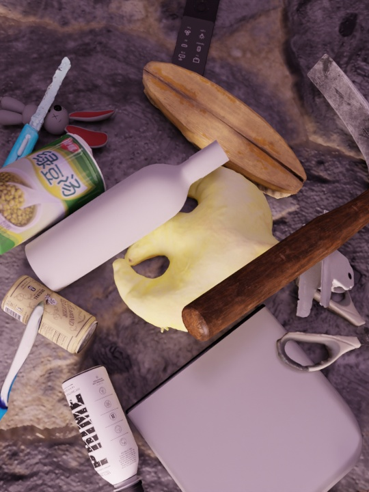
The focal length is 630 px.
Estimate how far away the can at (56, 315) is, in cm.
56.9
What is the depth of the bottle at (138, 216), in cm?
56.3
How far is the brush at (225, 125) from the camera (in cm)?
62.2
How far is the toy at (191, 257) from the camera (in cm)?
58.1
